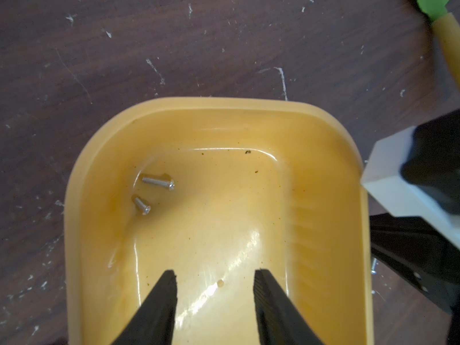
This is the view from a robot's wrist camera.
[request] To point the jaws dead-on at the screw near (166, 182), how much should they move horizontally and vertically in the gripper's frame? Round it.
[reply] The gripper is lined up with the screw near (166, 182) once it moves 0.04 metres to the left and 0.01 metres up.
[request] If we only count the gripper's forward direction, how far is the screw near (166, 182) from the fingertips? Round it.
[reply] Along the gripper's pointing direction, the screw near (166, 182) lies ahead of the fingertips by 0.07 metres.
